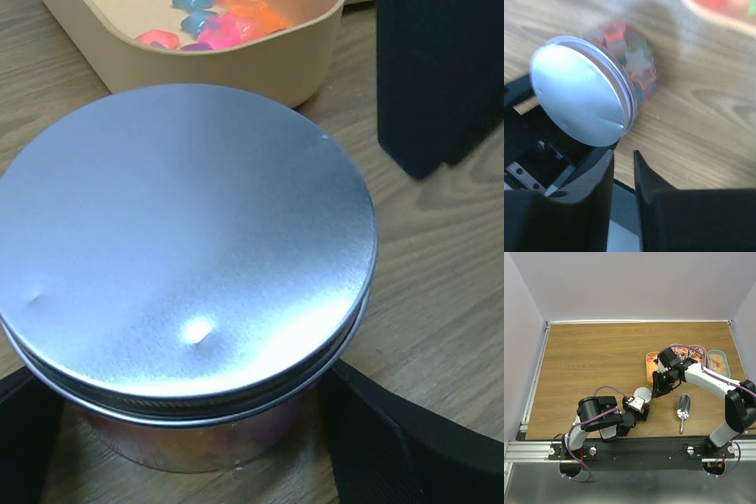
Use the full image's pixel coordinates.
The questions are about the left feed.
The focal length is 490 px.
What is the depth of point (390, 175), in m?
0.198
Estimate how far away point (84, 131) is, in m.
0.112
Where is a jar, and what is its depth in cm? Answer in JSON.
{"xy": [182, 439], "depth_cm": 10.0}
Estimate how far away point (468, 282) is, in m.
0.172
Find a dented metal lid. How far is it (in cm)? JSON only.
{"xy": [178, 237], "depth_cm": 9.6}
